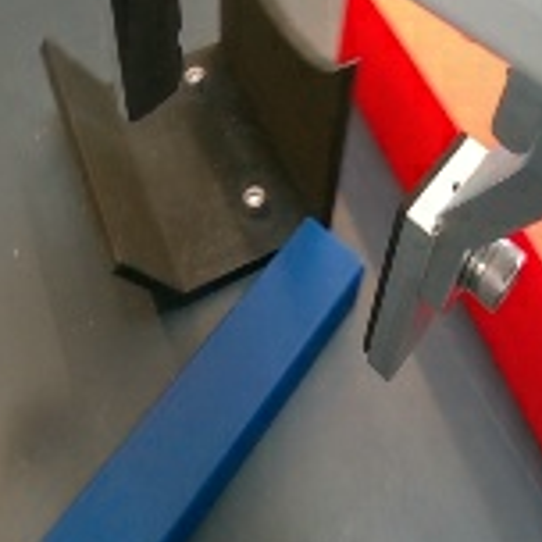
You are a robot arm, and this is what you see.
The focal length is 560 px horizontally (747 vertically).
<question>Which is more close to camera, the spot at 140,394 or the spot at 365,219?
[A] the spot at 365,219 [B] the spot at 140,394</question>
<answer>[B] the spot at 140,394</answer>
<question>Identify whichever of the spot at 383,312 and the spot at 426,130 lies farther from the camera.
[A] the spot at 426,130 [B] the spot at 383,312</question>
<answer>[A] the spot at 426,130</answer>
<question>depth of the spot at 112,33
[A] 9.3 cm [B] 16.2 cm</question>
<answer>[B] 16.2 cm</answer>
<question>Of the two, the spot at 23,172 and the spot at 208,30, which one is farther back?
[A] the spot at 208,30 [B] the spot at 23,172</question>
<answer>[A] the spot at 208,30</answer>
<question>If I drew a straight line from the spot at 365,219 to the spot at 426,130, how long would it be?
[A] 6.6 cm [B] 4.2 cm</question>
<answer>[B] 4.2 cm</answer>
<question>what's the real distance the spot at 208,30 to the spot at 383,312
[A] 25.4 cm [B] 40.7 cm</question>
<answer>[A] 25.4 cm</answer>
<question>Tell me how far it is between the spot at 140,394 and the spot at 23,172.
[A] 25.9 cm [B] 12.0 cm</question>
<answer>[B] 12.0 cm</answer>
